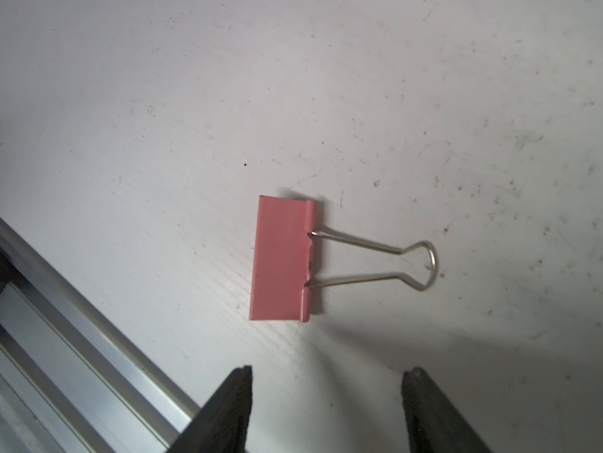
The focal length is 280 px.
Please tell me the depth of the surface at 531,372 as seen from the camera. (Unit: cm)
10.4
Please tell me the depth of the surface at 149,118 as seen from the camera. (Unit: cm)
17.2
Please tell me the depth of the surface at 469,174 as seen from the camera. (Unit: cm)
11.9
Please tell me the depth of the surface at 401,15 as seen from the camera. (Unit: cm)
13.6
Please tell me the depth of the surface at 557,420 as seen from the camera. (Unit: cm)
10.0
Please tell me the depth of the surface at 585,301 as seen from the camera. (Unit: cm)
10.1
